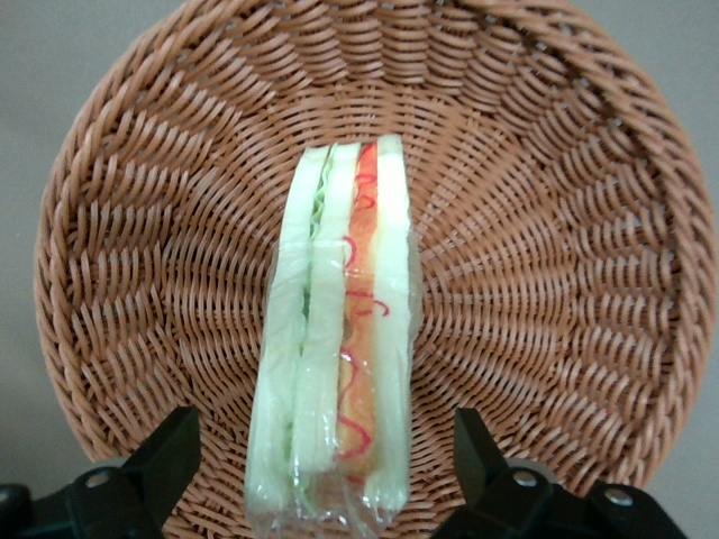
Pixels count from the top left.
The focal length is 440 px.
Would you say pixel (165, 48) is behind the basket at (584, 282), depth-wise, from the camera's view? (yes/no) No
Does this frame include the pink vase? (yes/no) No
